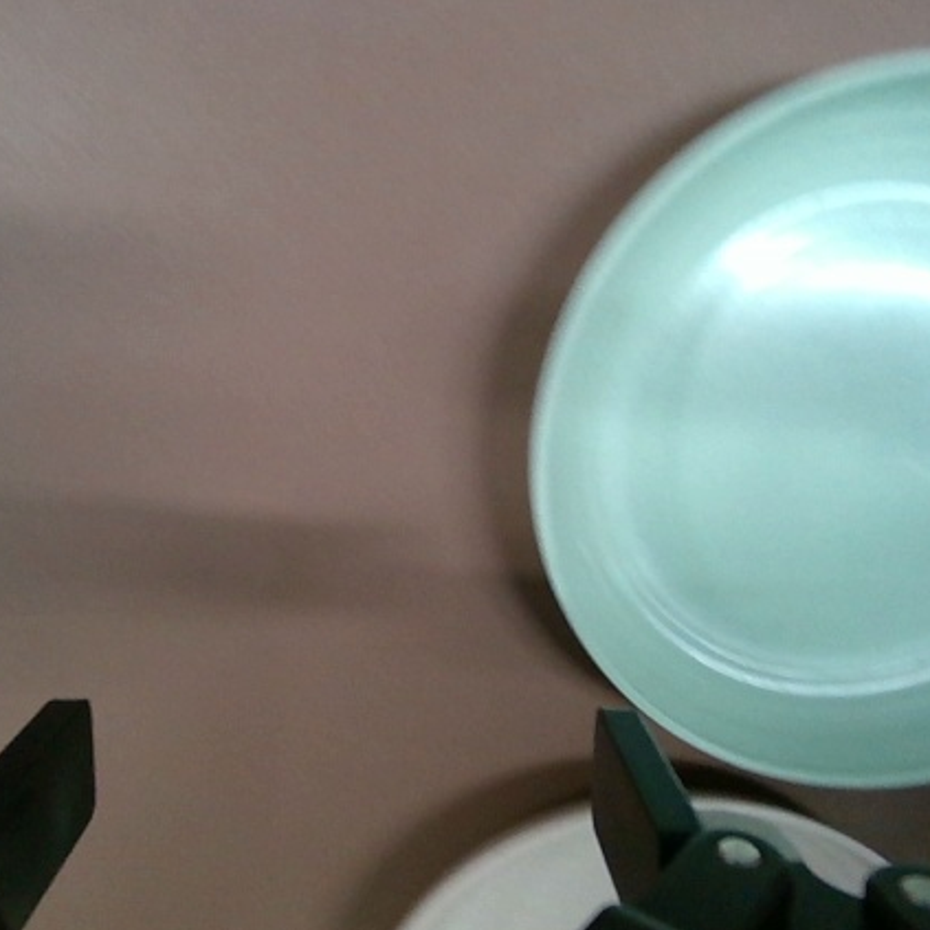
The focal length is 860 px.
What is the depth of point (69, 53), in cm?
22.3
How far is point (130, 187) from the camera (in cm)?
23.1
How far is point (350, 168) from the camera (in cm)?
23.0
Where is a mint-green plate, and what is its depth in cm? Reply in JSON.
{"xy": [814, 416], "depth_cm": 23.7}
